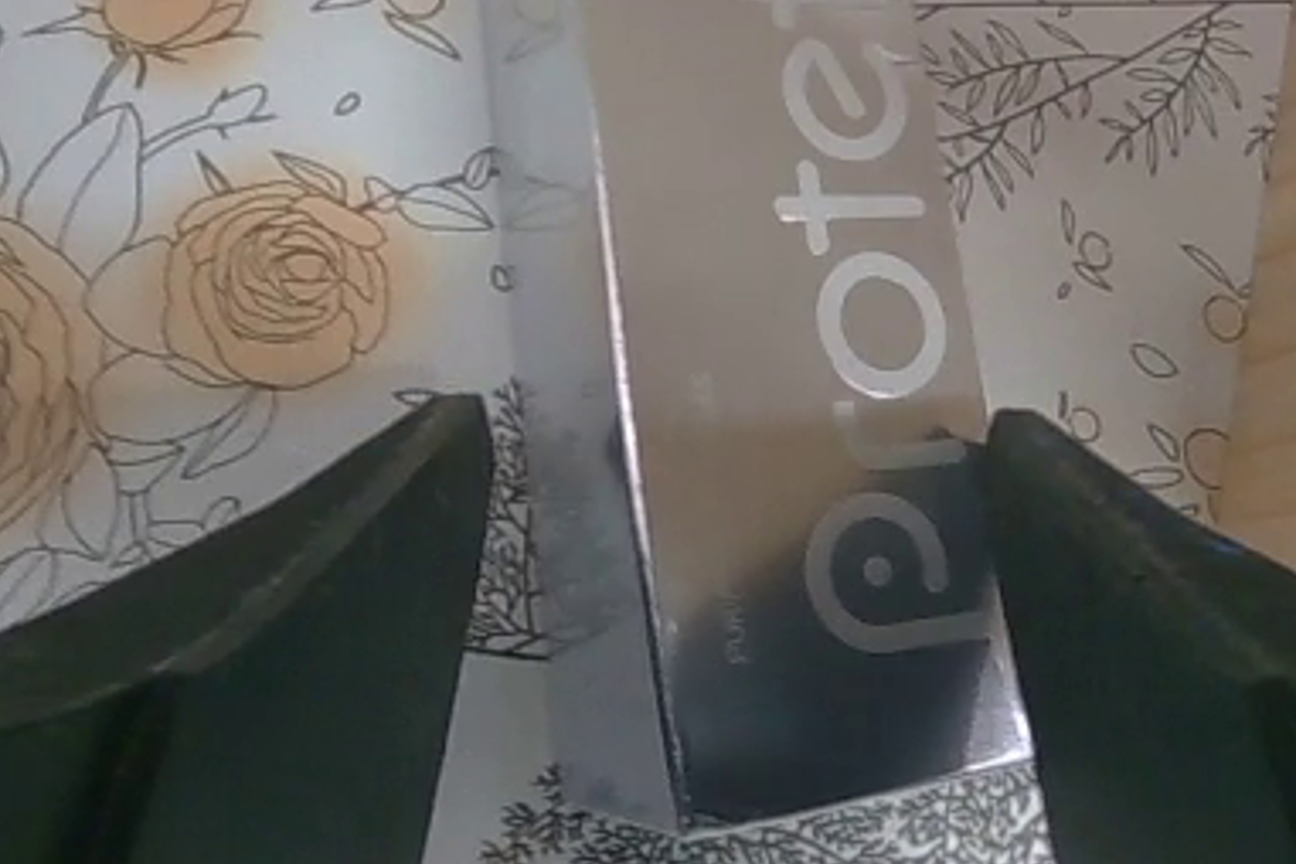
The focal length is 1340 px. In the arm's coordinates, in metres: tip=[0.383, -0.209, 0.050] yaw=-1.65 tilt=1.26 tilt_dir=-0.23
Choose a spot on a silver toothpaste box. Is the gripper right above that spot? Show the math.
Silver toothpaste box: pixel (746, 352)
Where the gripper would land: (733, 439)
Gap right in the image ≈ -0.004 m
Gap up in the image ≈ 0.007 m
Image right, in the arm's axes = (cos(yaw), sin(yaw)) = (cos(-1.65), sin(-1.65)) = (-0.079, -0.997)
Image up, in the arm's axes = (-sin(yaw), cos(yaw)) = (0.997, -0.079)
Move = gap right * image right + gap up * image up = -0.004 * (-0.079, -0.997) + 0.007 * (0.997, -0.079) = (0.007, 0.003) m
New position = tip + move = (0.383, -0.209) + (0.007, 0.003) = (0.390, -0.206) m
Distance to move = sqrt(0.007^2 + 0.003^2) = 0.008 m
Lined up (within 0.02 m)? 0.008 < 0.02, so yes
